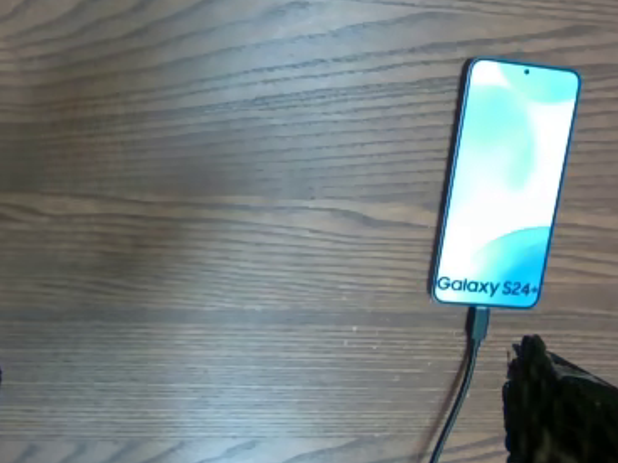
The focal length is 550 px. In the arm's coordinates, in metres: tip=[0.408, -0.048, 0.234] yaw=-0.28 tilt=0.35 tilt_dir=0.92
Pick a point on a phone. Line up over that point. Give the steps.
Phone: at (518, 94)
Where the gripper would land: (203, 185)
Error right in the image ≈ 0.193 m
Error up in the image ≈ 0.057 m
Image right, in the arm's axes = (cos(yaw), sin(yaw)) = (cos(-0.28), sin(-0.28)) = (0.961, -0.276)
Image up, in the arm's axes = (-sin(yaw), cos(yaw)) = (0.276, 0.961)
Move = error right · image right + error up · image up = 0.193 · (0.961, -0.276) + 0.057 · (0.276, 0.961) = (0.201, 0.002) m
New position = tip + move = (0.408, -0.048) + (0.201, 0.002) = (0.609, -0.046) m
Length of the move = √(0.201² + 0.002²) = 0.201 m
Already lined up (within 0.02 m)? 0.201 ≥ 0.02, so no
